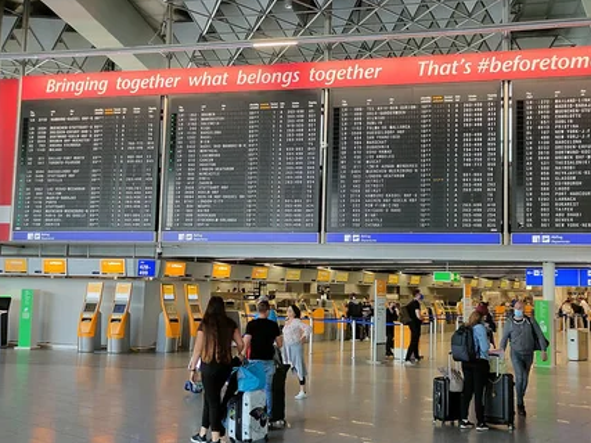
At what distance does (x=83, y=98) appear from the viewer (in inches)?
405

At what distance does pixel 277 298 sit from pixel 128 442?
19.0m

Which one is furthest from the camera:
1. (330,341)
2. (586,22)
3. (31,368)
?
(330,341)

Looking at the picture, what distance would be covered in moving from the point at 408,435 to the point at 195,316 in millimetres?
11292

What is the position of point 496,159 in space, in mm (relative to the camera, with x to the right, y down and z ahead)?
(2684, -823, 8605)

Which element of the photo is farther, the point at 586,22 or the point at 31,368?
the point at 31,368

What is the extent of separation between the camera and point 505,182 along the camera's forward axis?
28.0ft

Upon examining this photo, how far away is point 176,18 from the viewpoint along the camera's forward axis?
1666 centimetres

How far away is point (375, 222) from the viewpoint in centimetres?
892

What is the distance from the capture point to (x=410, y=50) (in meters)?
18.2

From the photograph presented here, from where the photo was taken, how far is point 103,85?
10.2 meters

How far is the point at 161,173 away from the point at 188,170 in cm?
45

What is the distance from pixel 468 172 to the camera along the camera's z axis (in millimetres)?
8695

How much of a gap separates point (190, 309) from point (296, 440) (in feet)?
36.9

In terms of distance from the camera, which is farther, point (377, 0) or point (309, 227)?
point (377, 0)

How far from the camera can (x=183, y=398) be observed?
30.1ft

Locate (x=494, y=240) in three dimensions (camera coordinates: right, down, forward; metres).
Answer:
(2.62, 0.25, 8.44)

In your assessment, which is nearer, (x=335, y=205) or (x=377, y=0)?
(x=335, y=205)

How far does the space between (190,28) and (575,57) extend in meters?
10.8

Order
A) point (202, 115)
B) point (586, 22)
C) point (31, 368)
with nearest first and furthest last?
point (586, 22) < point (202, 115) < point (31, 368)

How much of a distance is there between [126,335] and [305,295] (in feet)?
39.0

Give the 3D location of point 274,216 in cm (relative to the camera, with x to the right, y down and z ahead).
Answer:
(-29, -7, 927)

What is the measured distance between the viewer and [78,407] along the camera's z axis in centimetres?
823
